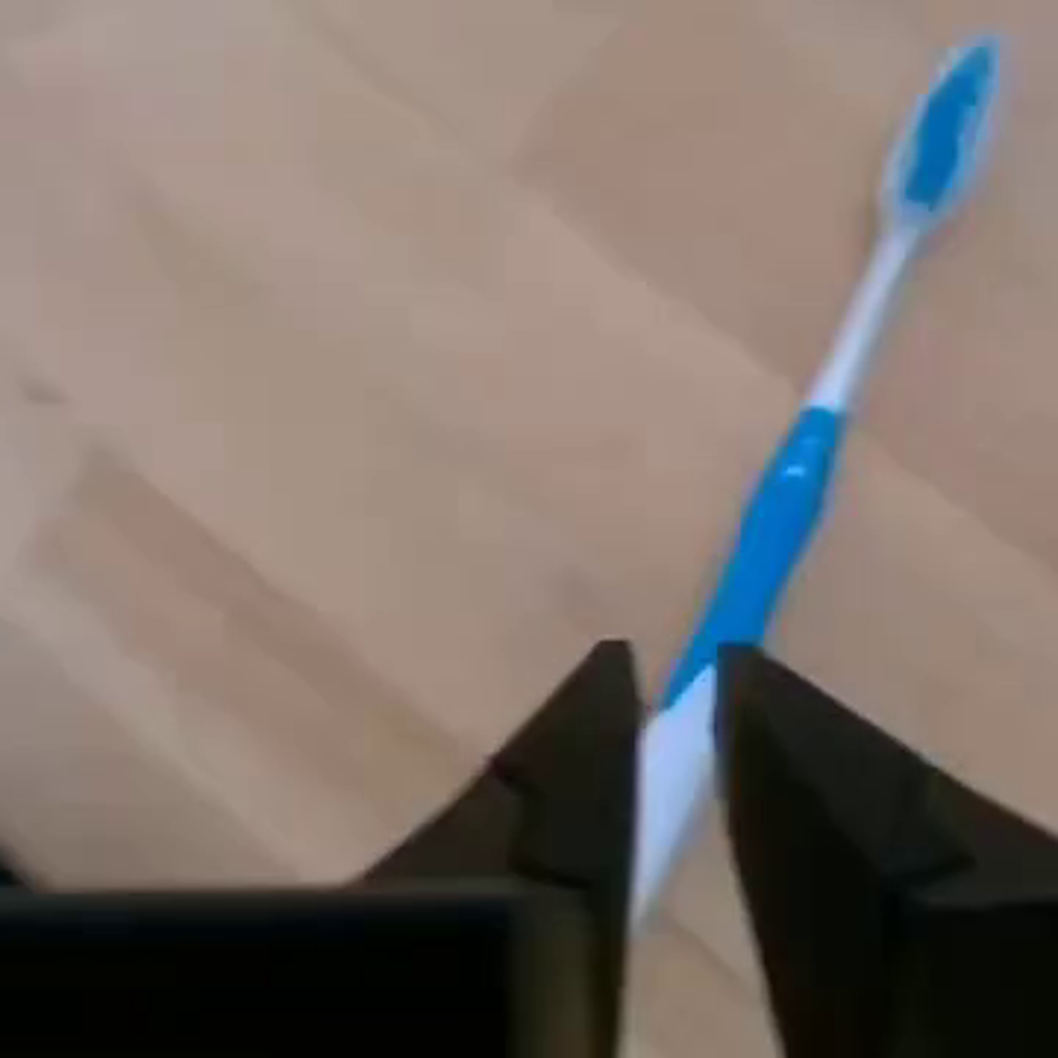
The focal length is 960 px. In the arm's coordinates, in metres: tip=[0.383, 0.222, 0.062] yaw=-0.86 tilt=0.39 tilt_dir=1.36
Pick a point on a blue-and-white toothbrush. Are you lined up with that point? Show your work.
Blue-and-white toothbrush: at (930, 171)
Spot straight below the gripper: (743, 603)
Gap right in the image ≈ 0.031 m
Gap up in the image ≈ 0.077 m
Image right, in the arm's axes = (cos(yaw), sin(yaw)) = (cos(-0.86), sin(-0.86)) = (0.652, -0.758)
Image up, in the arm's axes = (-sin(yaw), cos(yaw)) = (0.758, 0.652)
Move = gap right × image right + gap up × image up = 0.031 × (0.652, -0.758) + 0.077 × (0.758, 0.652) = (0.079, 0.027) m
Target = tip + move = (0.383, 0.222) + (0.079, 0.027) = (0.462, 0.249) m
Distance to move = √(0.079² + 0.027²) = 0.083 m
Lined up (within 0.02 m)? 0.083 ≥ 0.02, so no
